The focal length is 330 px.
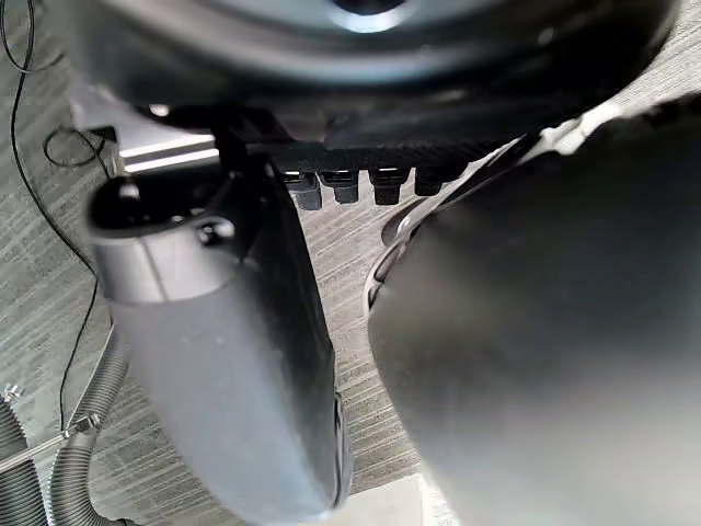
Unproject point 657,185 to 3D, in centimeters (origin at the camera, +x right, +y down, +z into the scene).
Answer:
(4.8, -1.3, 5.2)

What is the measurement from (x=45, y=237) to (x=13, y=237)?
0.267ft

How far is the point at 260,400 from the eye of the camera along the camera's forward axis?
4.8cm

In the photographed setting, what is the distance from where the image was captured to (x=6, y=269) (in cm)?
71.9

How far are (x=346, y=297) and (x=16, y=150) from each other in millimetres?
733

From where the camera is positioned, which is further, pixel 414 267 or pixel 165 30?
pixel 414 267

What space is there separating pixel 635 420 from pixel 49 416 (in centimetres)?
114.5

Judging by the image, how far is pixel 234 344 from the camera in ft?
0.14

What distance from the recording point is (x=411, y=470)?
2.423 feet

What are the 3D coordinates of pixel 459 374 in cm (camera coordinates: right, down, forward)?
(1.9, 1.9, 6.0)

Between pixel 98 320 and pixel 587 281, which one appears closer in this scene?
pixel 587 281

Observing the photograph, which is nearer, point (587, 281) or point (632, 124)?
point (587, 281)

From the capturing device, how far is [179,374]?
0.149 feet

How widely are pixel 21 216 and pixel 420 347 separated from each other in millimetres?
944

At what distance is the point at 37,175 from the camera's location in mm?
663

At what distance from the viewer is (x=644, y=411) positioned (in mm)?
37

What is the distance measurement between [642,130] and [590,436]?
8.8cm

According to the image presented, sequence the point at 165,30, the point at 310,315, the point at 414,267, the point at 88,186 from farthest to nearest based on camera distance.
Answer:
the point at 88,186 > the point at 414,267 > the point at 310,315 > the point at 165,30

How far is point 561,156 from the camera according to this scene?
10.5 cm

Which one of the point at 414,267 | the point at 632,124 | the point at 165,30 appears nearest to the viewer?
the point at 165,30

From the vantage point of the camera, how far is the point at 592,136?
3.88 inches

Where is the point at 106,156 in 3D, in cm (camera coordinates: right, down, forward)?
(-48.6, -21.7, 64.1)

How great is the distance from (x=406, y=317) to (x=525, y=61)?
8.6 centimetres
